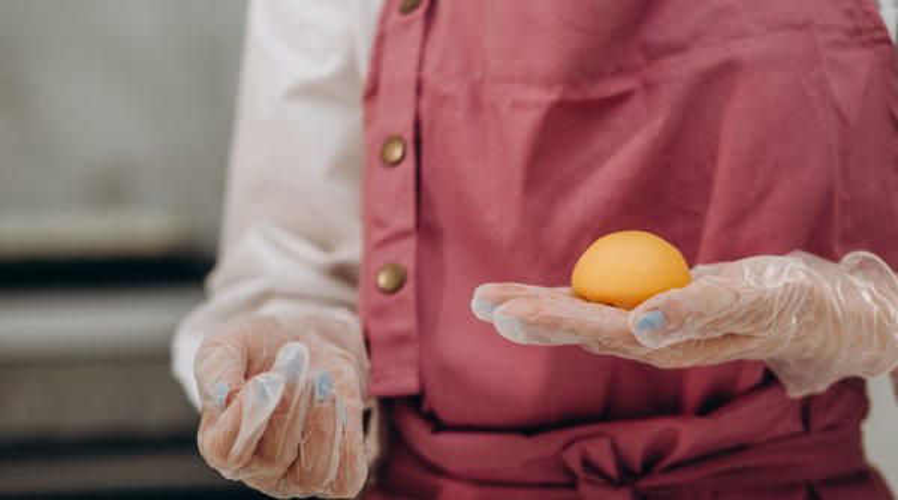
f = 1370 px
Operator: Please tell me the depth of the yellow mochi ball as seen from the camera. (Unit: cm) A rough figure will do.
Robot: Approximately 66 cm.
Operator: How far back from the lens is the point at (750, 114) (cm)? A rough figure will do.
Robot: Approximately 72 cm.
Operator: In the actual world, the yellow mochi ball at (629, 268) is how far from the point at (750, 114) (cm)? A rough figure will do.
Robot: Approximately 12 cm.
Operator: At what distance from the camera does the point at (813, 388) appear (cm)? A rough figure will do.
Robot: Approximately 73 cm.
